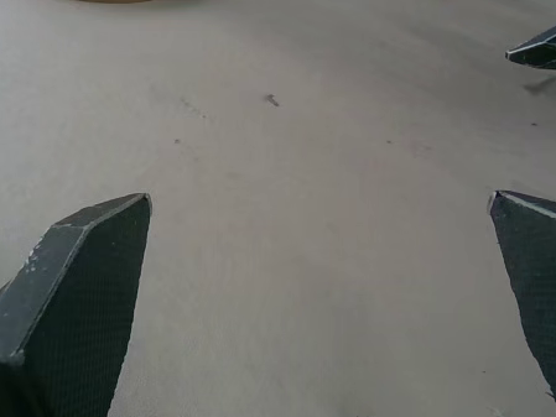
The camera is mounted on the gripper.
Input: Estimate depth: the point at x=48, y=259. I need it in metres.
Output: Looks like 0.069 m.
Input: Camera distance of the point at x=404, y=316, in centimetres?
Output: The camera is 16.9 cm from the point at x=404, y=316.
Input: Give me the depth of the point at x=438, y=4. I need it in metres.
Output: Around 0.370 m.
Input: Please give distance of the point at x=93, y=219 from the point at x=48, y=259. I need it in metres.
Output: Straight line: 0.011 m.
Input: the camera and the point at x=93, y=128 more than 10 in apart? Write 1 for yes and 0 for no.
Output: 0
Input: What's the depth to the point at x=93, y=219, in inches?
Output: That's 3.1 in.
